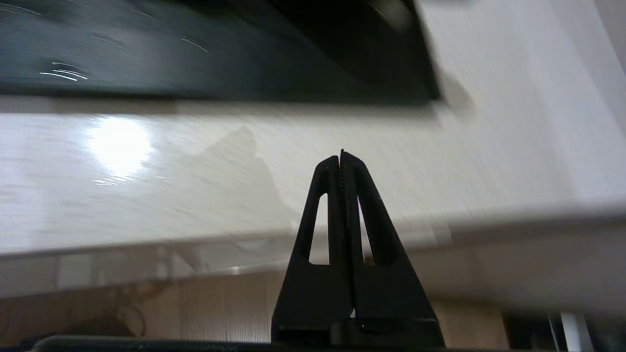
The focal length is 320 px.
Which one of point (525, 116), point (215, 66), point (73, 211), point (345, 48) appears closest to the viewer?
point (73, 211)

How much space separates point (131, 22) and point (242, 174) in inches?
4.88

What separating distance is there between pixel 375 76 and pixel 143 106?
179 mm

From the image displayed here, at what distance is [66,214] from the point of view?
0.170m

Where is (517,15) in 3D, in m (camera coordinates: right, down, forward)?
(0.260, -0.210, 0.398)

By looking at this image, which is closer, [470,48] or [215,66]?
[215,66]

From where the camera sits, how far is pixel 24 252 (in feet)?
0.525

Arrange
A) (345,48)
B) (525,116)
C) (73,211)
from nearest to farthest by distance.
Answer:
(73,211) < (345,48) < (525,116)

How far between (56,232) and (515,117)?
1.314 feet

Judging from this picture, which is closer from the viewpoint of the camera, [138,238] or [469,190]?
[138,238]

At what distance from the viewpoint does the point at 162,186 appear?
0.189m

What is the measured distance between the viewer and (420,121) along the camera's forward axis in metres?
0.281

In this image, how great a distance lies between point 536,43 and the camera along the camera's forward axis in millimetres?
391

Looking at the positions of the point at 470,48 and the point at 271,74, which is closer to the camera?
the point at 271,74

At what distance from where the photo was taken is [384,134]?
26.2 centimetres

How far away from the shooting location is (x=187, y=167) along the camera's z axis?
0.197 m

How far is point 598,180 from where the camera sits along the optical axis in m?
0.347

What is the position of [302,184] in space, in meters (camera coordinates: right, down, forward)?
(-0.008, 0.004, 0.221)

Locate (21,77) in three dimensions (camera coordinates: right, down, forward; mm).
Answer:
(-170, -59, 181)

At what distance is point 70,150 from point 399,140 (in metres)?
0.230

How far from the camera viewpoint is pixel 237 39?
0.743 feet

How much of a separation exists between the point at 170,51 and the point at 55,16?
0.068 meters

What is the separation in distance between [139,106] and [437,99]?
24.9cm
